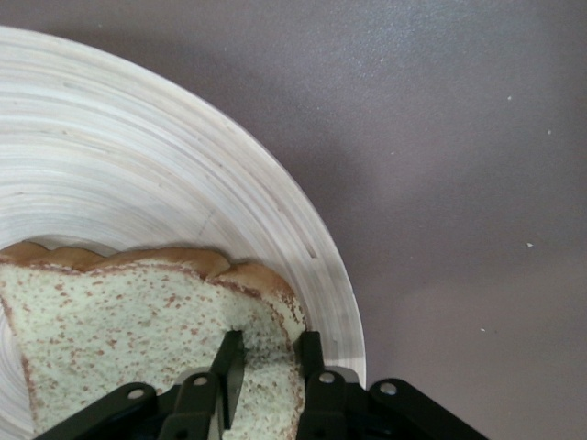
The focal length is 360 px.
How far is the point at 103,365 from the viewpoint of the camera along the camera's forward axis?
0.155 meters

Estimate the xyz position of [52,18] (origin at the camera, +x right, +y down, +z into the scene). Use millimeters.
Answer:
(-108, -90, 156)

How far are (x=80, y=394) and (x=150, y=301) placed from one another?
61 millimetres

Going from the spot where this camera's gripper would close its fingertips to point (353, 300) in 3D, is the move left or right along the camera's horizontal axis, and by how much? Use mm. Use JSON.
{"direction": "right", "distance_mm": 35}

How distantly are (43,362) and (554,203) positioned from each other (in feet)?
0.844

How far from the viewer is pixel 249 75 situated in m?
0.164

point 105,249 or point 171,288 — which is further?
point 105,249

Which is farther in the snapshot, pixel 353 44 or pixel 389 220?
pixel 389 220

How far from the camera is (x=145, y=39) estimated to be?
0.521 ft

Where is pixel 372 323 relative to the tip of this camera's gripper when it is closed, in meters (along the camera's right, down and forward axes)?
(0.054, -0.003, 0.035)

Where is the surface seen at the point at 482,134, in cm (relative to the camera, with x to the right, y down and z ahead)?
(9.2, -4.3, 17.3)

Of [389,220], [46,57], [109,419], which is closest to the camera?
[109,419]

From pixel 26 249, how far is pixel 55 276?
25 millimetres

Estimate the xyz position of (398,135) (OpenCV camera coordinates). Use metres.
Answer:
(0.050, -0.042, 0.172)

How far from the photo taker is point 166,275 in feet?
0.468

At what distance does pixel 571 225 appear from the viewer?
7.33 inches

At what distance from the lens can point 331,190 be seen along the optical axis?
179 millimetres

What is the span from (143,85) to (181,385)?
104mm

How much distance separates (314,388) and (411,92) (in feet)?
0.446

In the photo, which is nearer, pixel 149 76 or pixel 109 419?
pixel 109 419

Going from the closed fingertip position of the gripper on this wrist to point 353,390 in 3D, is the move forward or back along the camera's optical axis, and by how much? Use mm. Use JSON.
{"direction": "back", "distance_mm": 48}

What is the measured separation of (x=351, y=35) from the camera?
0.160 meters

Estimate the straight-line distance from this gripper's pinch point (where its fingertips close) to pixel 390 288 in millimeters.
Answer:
73

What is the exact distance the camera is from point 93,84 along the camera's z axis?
0.127 meters

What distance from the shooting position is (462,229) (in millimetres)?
185

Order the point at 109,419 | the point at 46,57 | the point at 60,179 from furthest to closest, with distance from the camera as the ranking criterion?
the point at 60,179 > the point at 46,57 > the point at 109,419

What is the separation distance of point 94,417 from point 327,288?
0.091 metres
